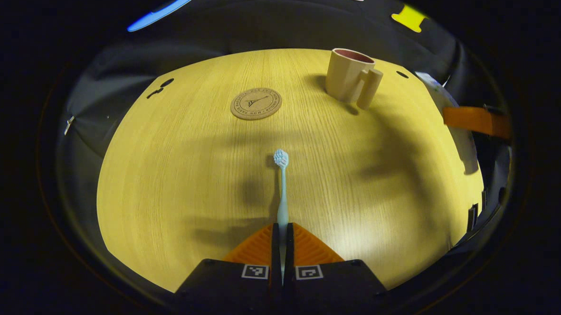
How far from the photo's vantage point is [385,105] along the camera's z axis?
0.798 ft

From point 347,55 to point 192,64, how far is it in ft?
1.627

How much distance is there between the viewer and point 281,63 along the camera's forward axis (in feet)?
1.073

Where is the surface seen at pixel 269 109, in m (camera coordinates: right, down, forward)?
(-0.019, -0.089, 0.235)

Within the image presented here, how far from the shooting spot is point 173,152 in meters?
0.200

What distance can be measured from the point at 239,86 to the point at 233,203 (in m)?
0.256

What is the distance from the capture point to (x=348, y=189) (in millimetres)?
169

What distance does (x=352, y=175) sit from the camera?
177 millimetres

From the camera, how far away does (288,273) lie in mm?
64

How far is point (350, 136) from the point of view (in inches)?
8.13

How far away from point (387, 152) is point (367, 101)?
0.098m

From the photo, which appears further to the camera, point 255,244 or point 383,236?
point 383,236

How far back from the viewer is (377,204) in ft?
0.512

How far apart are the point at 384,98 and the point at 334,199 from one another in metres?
0.278

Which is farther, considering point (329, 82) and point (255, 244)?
point (329, 82)

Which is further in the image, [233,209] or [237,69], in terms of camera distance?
[237,69]

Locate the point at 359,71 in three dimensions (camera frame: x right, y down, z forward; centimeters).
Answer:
(12.4, -15.6, 18.1)
